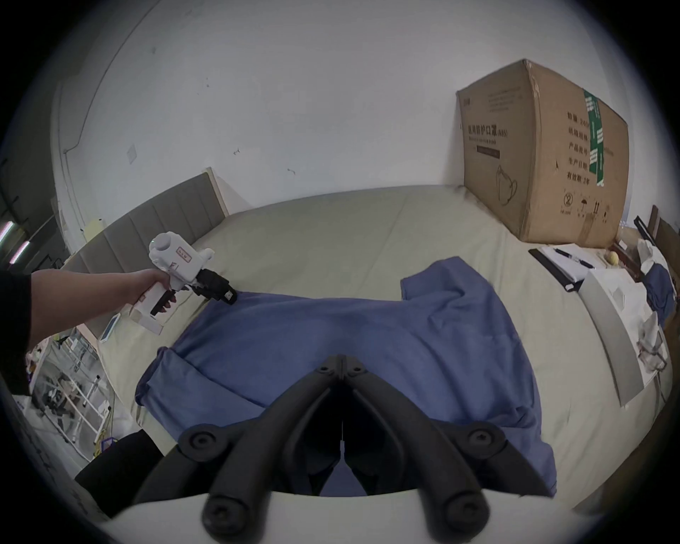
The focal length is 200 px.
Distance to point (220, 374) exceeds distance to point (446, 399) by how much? About 7.9 centimetres
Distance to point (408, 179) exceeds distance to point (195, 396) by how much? About 70.5 centimetres
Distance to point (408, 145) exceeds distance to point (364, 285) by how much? About 43.4 centimetres
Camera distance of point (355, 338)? About 27.6 centimetres
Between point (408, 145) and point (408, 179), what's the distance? About 17.8 centimetres
